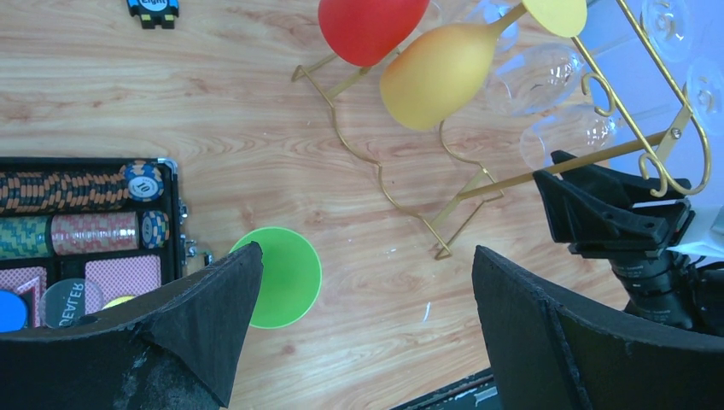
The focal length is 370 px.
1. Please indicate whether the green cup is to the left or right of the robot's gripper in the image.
Left
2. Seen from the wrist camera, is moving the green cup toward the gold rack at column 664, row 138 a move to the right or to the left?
Right
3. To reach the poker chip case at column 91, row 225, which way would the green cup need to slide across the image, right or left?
Left
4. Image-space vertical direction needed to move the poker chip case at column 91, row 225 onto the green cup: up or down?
Down
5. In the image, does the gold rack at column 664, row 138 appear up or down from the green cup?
Up
